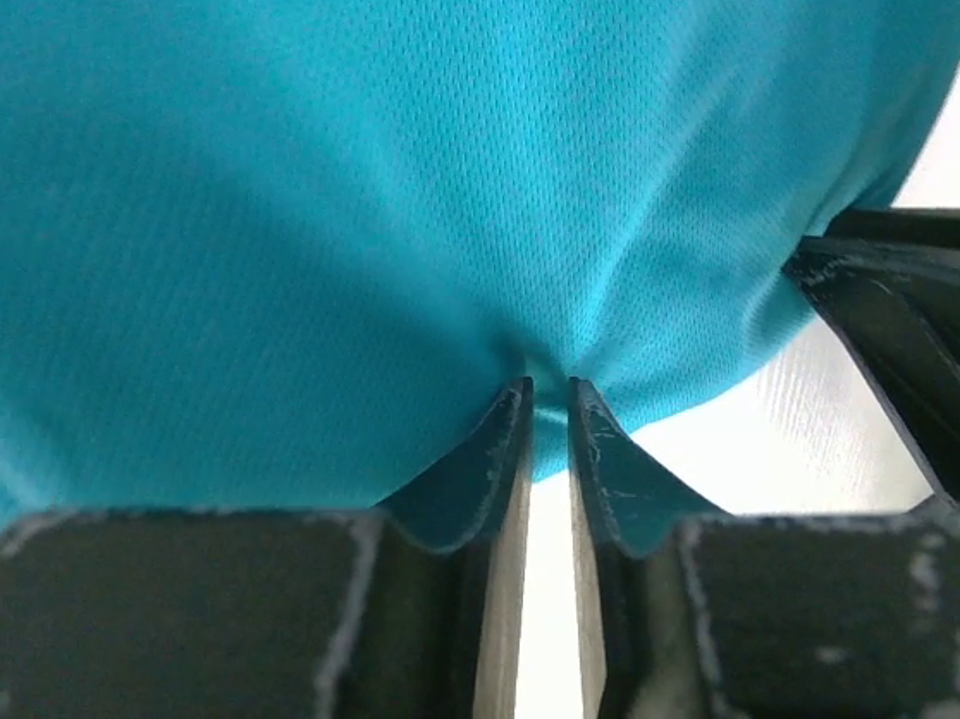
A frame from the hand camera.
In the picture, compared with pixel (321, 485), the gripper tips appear higher.
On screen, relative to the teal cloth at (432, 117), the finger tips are lower.
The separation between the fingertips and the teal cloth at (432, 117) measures 6.7 centimetres.
